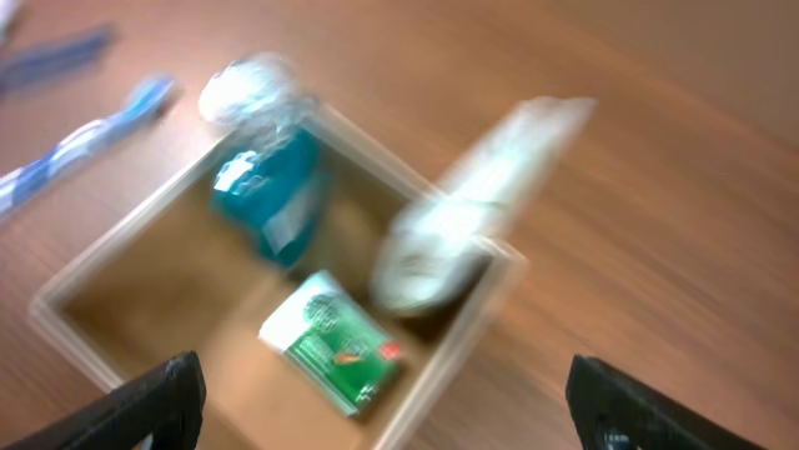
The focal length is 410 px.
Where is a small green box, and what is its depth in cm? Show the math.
Location: (320, 330)
Edges: (287, 300), (381, 389)
Span in the image = √((381 - 287)² + (389 - 300)²) = 129 px
Real span ≈ 9.4 cm
Depth = focal length × real span / span in the image = 410 × 9.4 / 129 = 29.9 cm
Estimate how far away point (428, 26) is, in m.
0.46
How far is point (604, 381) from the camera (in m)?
0.08
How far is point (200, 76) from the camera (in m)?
0.40
